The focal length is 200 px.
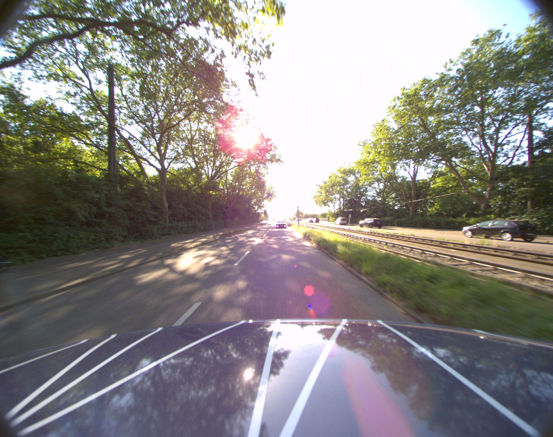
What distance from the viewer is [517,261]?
20.0 ft

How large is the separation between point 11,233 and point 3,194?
1.48 m

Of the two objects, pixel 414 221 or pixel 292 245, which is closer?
pixel 292 245

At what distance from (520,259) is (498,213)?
18.3m

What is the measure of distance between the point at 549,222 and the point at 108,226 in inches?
1242

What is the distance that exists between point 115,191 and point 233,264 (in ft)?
32.8

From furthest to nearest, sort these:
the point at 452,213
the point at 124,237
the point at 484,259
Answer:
the point at 452,213
the point at 124,237
the point at 484,259

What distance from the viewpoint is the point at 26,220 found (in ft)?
25.3

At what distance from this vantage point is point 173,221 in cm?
1851

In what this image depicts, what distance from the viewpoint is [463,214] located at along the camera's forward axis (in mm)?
23063

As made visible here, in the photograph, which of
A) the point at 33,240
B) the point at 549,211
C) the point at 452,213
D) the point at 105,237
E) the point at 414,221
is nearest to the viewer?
the point at 33,240

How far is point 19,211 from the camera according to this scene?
7449mm

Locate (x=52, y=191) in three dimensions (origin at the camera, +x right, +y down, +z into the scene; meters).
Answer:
(-9.35, -1.13, 8.36)

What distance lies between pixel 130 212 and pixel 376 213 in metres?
44.4

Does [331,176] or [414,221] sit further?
[331,176]

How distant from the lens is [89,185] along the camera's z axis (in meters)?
10.5

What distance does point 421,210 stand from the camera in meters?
35.6

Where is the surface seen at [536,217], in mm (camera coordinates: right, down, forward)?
(21568, -48, 16010)

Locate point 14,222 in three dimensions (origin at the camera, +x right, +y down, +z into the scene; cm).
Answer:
(-989, 16, 753)

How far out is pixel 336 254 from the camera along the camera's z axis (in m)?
7.52

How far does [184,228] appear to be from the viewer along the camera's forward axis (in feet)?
64.9

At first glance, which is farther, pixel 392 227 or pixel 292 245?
pixel 392 227

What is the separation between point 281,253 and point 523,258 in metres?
9.21
